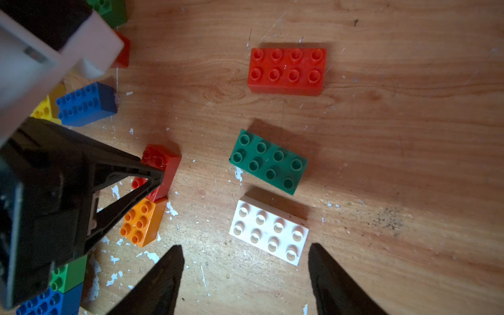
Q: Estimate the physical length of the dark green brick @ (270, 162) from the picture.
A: Approximately 0.063m.
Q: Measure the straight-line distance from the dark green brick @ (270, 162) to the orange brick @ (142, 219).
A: Approximately 0.149m.
